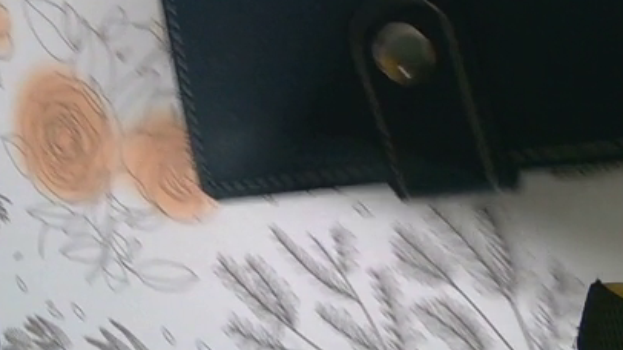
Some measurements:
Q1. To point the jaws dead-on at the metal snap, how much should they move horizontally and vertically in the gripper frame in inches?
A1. right by 0.8 inches; up by 1.3 inches

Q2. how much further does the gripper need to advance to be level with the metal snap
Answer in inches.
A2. 1.1 inches

